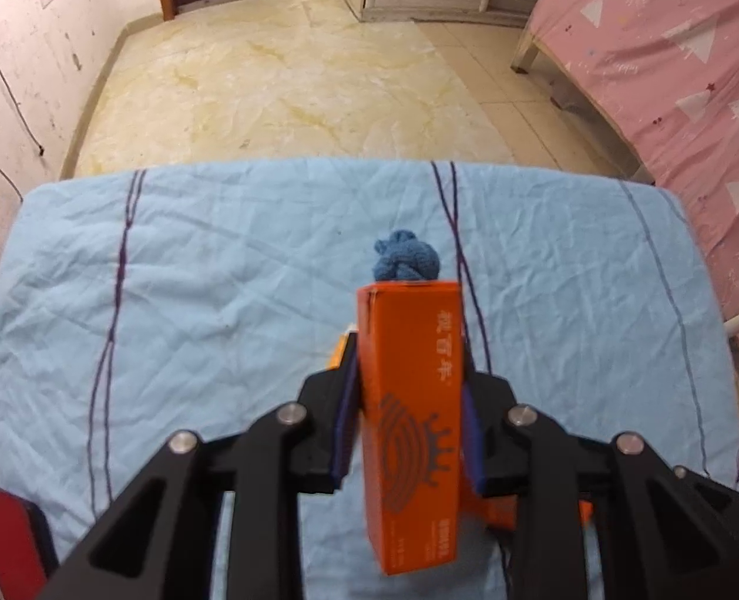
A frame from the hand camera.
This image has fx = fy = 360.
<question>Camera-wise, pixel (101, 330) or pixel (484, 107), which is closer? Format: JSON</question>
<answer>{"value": "pixel (101, 330)"}</answer>
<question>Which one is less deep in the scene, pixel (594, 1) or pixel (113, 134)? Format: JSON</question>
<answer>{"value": "pixel (594, 1)"}</answer>
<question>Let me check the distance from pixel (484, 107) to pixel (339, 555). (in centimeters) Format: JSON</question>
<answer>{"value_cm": 162.2}</answer>
